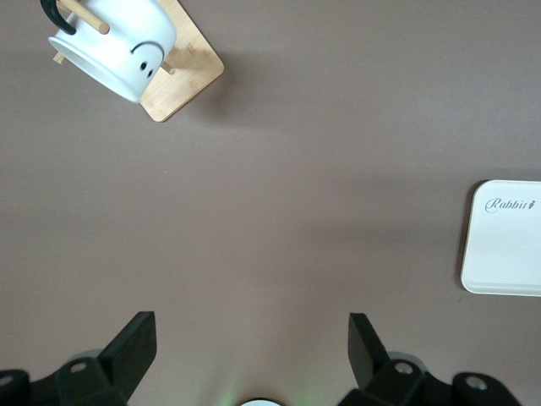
How far does the camera sit from the spot at (194, 219)? (Unit: metres)
=> 0.634
How far is the spot at (441, 295) from where the picture was taken? (Unit: metres)
=> 0.642
So how far away from us is the spot at (239, 189) in this picture? (Unit: metres)
=> 0.619
i need the depth for the spot at (347, 250)
(Unit: metres)
=> 0.632
